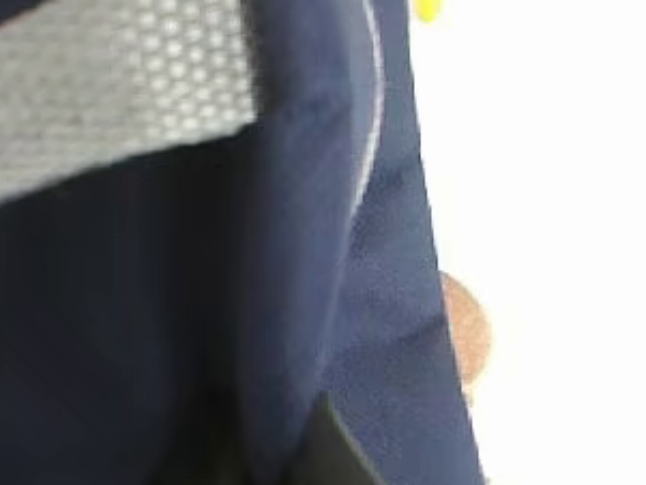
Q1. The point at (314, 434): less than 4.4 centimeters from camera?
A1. No

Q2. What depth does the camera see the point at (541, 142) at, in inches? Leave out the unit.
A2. 20.6

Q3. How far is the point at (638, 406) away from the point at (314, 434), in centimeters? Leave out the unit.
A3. 51.2

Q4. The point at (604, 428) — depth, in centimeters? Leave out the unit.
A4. 56.1

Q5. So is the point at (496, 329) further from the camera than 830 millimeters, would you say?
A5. No

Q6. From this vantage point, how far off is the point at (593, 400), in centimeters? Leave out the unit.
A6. 55.5

